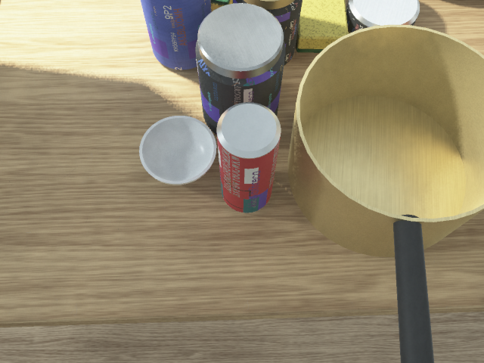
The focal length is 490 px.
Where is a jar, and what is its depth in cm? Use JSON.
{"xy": [239, 60], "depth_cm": 43.2}
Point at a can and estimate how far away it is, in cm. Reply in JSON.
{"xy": [247, 155], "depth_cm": 39.3}
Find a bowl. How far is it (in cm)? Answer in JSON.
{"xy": [178, 150], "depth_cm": 53.8}
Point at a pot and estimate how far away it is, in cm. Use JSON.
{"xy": [392, 153], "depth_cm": 53.8}
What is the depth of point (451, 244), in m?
0.50
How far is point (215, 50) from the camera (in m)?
0.44
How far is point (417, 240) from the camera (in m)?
0.38
